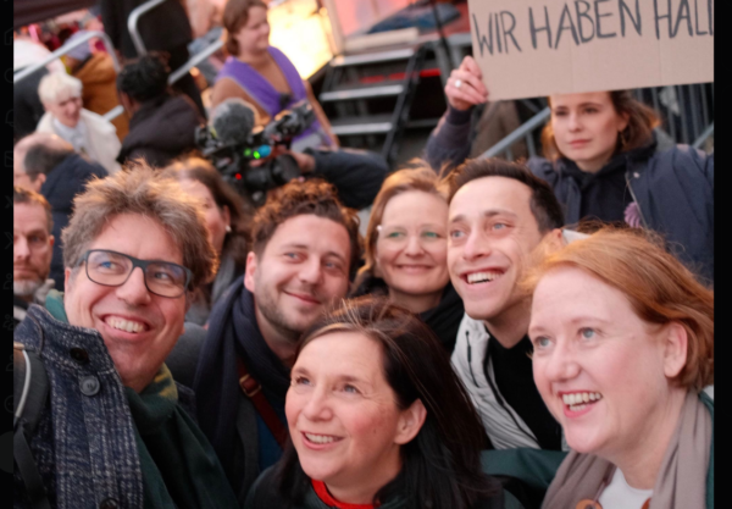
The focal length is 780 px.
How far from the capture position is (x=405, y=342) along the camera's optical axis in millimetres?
2242

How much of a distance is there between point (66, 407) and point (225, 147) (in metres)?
2.27

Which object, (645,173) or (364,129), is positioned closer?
(645,173)

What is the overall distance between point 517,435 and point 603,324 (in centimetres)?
90

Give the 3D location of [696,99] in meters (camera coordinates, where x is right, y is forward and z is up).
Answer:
(2.02, 4.78, 0.95)

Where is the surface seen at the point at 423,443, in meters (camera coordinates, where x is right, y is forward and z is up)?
(0.17, 2.25, -0.55)

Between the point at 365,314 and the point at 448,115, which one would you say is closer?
the point at 365,314

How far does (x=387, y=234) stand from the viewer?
331 centimetres

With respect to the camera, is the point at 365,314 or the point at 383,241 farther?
the point at 383,241

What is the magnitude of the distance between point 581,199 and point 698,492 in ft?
5.73

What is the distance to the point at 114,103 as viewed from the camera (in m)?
7.03

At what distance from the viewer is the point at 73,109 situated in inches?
222

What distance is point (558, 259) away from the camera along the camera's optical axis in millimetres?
2068

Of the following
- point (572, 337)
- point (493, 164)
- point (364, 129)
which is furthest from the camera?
point (364, 129)

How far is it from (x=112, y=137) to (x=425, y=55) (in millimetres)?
2823

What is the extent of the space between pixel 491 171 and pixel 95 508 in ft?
5.70

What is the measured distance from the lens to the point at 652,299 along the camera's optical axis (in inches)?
76.2

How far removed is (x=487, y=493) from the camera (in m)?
2.15

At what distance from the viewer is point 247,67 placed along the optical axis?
480cm

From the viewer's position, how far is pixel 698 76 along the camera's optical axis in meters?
2.40

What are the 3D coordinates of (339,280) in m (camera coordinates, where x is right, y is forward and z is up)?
(-0.11, 3.18, -0.10)

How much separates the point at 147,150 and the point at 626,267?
3289mm

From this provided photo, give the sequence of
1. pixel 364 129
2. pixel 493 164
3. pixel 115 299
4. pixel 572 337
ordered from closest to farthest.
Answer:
1. pixel 572 337
2. pixel 115 299
3. pixel 493 164
4. pixel 364 129
